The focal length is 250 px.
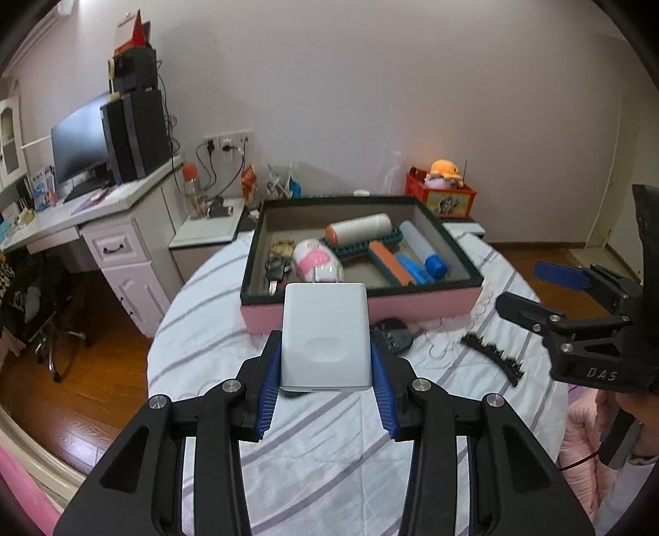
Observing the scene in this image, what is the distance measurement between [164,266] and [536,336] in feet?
3.703

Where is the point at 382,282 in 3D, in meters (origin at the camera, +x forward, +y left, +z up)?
(0.331, -0.079, -0.014)

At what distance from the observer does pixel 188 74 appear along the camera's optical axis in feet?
2.507

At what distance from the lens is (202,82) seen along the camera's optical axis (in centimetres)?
81.0

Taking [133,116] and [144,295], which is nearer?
[133,116]

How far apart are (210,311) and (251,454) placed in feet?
0.589

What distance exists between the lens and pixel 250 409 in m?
0.068

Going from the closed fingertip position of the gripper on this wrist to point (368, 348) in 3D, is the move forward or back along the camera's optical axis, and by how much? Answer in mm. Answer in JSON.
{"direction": "back", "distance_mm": 30}

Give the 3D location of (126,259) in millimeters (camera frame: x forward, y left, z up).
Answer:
(736, 732, 46)

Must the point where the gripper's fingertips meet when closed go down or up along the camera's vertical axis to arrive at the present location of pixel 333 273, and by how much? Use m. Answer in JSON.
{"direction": "up", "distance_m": 0.033}

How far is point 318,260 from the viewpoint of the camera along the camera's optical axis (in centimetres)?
30.3

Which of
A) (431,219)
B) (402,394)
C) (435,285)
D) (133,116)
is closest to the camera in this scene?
(402,394)

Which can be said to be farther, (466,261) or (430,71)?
(430,71)

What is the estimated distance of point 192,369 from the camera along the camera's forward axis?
0.226 meters

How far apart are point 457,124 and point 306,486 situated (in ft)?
4.750

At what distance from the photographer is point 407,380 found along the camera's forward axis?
79 mm

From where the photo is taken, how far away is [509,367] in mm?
212

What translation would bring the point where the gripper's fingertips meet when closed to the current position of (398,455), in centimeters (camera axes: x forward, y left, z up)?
(3.6, -6.4, -12.1)

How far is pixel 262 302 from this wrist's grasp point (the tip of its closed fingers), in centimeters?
12.7

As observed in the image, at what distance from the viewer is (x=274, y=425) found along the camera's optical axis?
0.625 ft

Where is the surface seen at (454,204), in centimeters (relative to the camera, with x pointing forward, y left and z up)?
(109.4, -64.1, 32.8)

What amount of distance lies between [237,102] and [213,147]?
0.786ft

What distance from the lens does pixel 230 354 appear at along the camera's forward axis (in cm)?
24.5

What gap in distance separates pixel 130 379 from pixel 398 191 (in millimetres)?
1620

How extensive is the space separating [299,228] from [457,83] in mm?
1194

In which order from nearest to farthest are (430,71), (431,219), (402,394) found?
(402,394), (431,219), (430,71)
